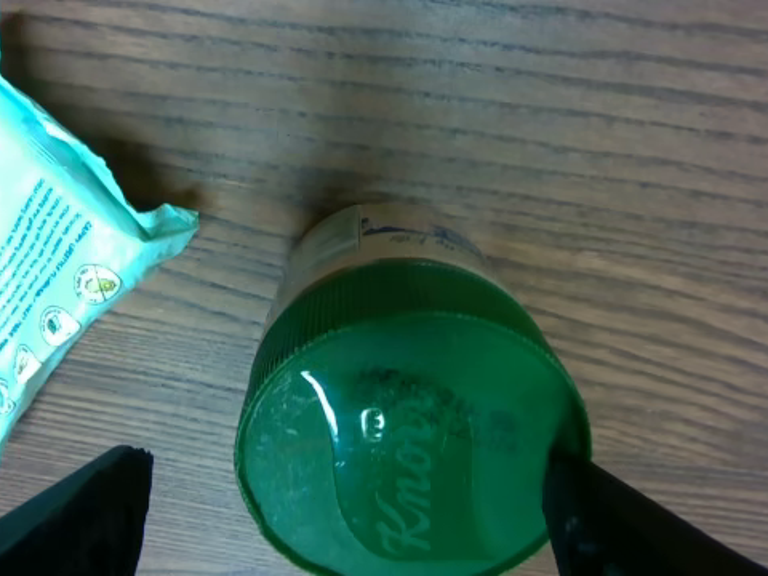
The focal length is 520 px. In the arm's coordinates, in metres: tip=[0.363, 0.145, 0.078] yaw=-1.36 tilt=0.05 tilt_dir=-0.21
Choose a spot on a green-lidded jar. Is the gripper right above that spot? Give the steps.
Green-lidded jar: at (412, 407)
Going straight down, the gripper lands at: (348, 473)
Error right in the image ~ 0.011 m
Error up in the image ~ 0.014 m
Image right, in the arm's axes = (cos(yaw), sin(yaw)) = (cos(-1.36), sin(-1.36)) = (0.209, -0.978)
Image up, in the arm's axes = (-sin(yaw), cos(yaw)) = (0.978, 0.209)
Move = error right * image right + error up * image up = 0.011 * (0.209, -0.978) + 0.014 * (0.978, 0.209) = (0.016, -0.008) m
Target = tip + move = (0.363, 0.145) + (0.016, -0.008) = (0.379, 0.137) m
Distance to move = sqrt(0.016**2 + (-0.008)**2) = 0.018 m
Lined up (within 0.02 m)? 0.018 < 0.02, so yes
